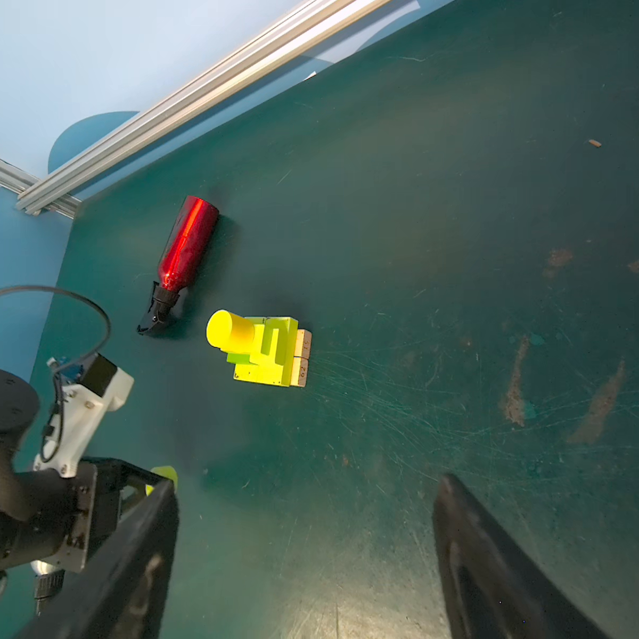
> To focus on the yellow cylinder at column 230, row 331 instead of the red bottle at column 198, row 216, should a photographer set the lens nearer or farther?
Nearer.
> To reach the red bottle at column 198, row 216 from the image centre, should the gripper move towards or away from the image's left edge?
Towards.
